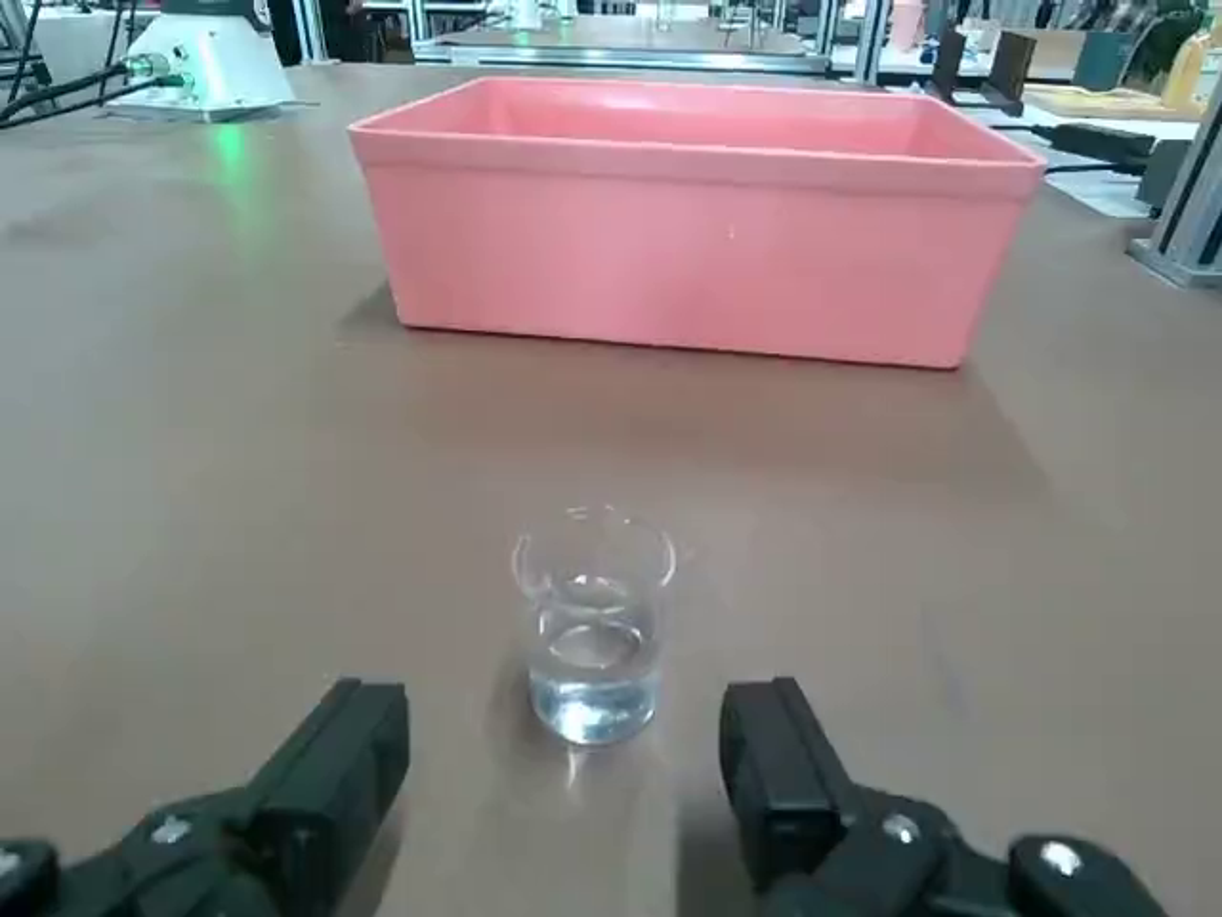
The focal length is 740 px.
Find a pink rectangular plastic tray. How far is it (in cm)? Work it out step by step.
Location: (722, 218)
Edge pixels: (370, 191), (1010, 237)
Span in the image = √((1010 - 370)² + (237 - 191)²) = 642 px
Real span ≈ 29.9 cm
Depth = focal length · real span / span in the image = 740 · 29.9 / 642 = 34.5 cm
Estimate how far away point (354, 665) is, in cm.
20.5
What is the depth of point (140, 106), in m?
0.936
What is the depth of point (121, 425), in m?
0.311
